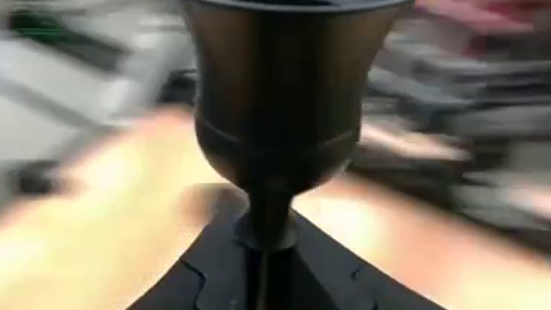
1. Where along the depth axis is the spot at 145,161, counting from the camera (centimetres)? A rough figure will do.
Around 46 cm.
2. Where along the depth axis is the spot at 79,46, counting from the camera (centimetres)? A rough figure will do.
Around 62 cm.
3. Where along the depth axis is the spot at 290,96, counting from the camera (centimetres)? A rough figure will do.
Around 7 cm.
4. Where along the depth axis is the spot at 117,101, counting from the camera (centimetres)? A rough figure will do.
Around 55 cm.
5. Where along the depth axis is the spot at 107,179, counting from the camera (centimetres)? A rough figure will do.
Around 42 cm.
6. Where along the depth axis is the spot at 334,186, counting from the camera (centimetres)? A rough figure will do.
Around 52 cm.
